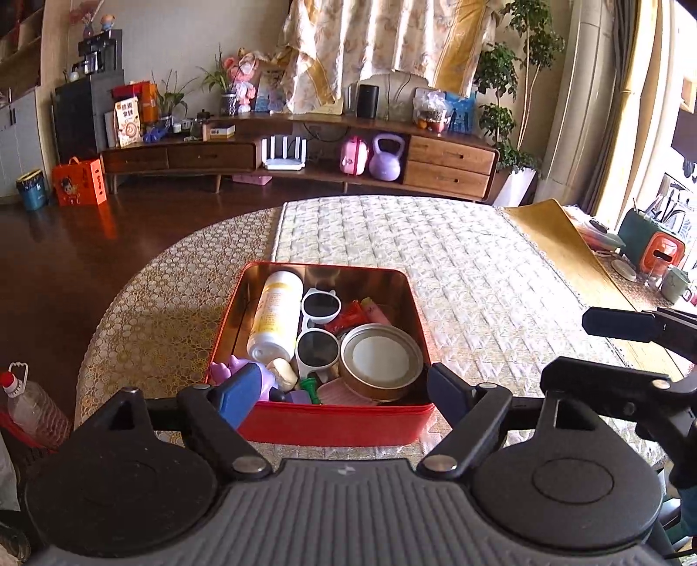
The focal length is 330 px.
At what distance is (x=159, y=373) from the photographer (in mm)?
293

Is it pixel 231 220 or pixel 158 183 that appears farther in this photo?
pixel 158 183

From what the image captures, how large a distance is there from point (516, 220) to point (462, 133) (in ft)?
4.419

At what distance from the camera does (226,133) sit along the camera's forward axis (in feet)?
5.321

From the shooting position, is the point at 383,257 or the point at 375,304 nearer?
the point at 375,304

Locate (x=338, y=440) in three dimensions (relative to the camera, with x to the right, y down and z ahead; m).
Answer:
(-0.005, 0.122, 0.247)

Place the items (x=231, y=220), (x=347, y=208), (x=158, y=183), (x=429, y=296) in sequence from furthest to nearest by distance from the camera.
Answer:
(x=158, y=183) → (x=347, y=208) → (x=231, y=220) → (x=429, y=296)

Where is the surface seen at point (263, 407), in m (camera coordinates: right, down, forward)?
(-0.058, 0.083, 0.218)

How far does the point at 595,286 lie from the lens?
0.510 meters

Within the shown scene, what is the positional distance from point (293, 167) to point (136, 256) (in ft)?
3.253

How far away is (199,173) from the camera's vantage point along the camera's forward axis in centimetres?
170.3

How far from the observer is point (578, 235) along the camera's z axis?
0.628m

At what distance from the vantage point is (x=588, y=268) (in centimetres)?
56.4

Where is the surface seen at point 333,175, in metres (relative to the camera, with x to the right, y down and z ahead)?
(-0.063, -0.632, 1.727)

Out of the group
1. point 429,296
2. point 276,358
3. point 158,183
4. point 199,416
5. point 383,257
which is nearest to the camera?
point 199,416

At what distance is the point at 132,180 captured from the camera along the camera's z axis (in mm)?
1934

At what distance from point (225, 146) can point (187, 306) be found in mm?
1556

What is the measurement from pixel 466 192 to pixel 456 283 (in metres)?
1.453

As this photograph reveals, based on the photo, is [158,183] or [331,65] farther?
[158,183]

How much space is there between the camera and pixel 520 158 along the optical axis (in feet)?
5.140

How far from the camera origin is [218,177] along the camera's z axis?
1751 millimetres

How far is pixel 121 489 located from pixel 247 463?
2.7cm

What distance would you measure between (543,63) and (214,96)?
6.538 ft
